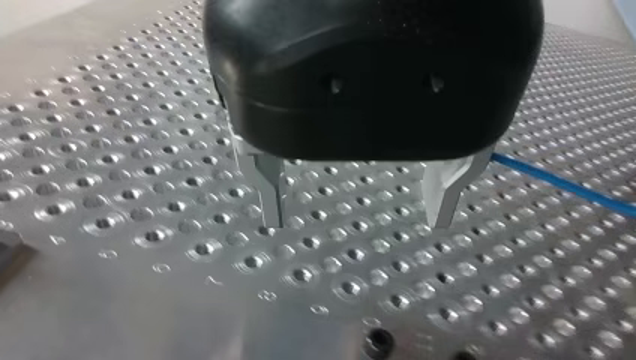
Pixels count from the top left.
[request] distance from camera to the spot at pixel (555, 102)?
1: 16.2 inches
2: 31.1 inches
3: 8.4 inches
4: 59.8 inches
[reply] 1
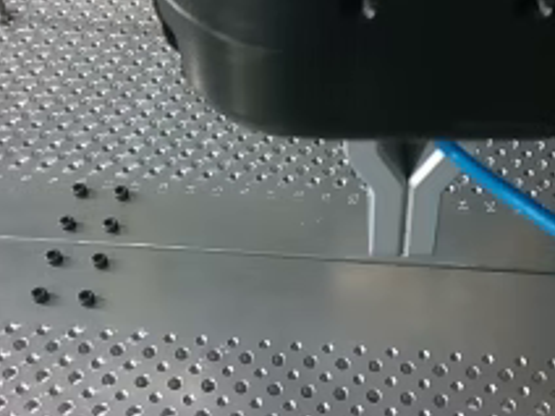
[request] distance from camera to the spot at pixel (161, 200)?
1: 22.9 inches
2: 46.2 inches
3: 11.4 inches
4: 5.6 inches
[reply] 1
